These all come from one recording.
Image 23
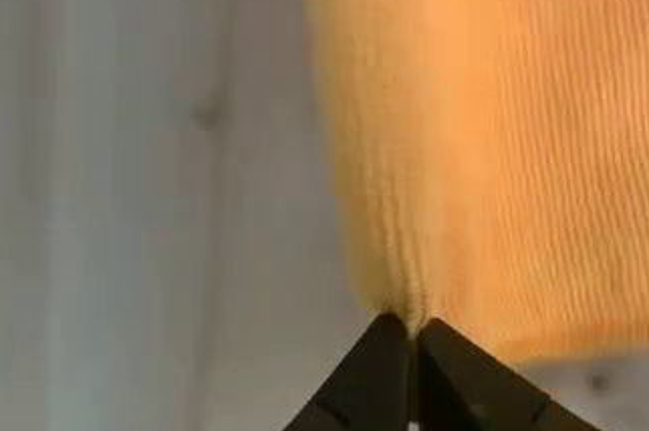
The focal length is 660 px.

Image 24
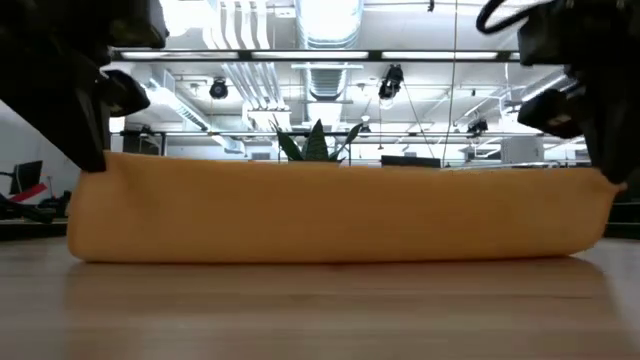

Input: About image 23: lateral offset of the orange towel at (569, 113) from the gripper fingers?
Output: 1.5 in to the right
